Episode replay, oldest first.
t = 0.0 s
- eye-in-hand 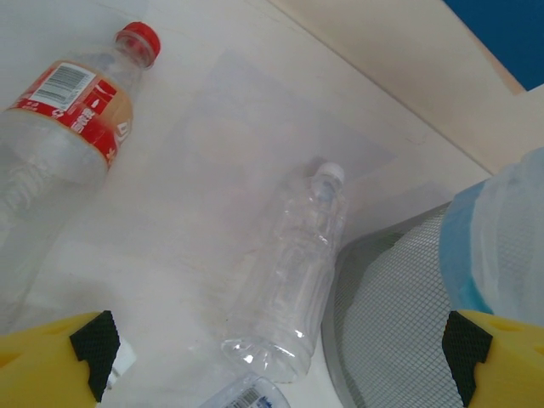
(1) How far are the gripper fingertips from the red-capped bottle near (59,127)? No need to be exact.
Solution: 6 inches.
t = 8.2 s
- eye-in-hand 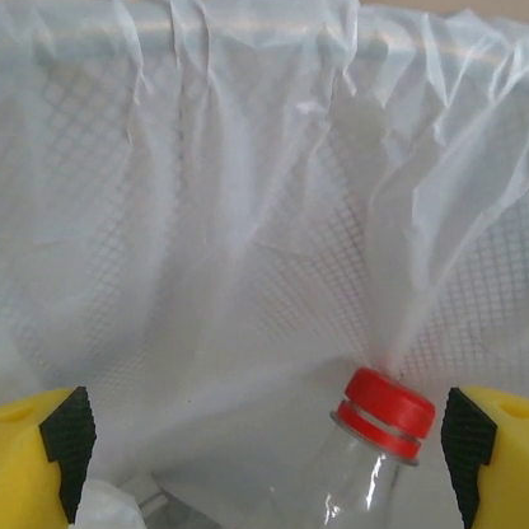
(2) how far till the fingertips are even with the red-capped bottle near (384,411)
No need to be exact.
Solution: 2 inches.
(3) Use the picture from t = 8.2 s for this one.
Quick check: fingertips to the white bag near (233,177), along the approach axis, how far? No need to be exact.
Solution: 1 inch.
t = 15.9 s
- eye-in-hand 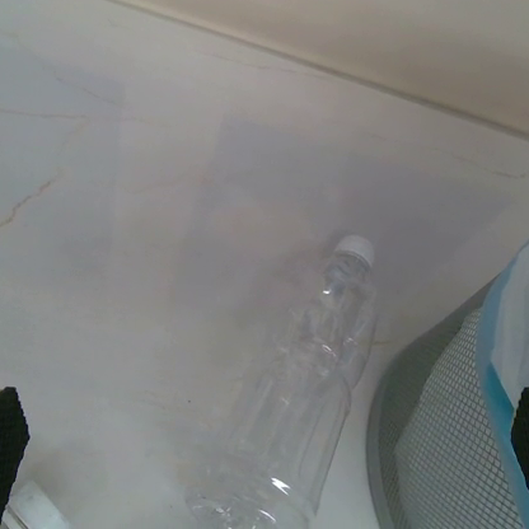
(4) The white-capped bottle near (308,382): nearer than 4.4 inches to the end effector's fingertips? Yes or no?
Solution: No.
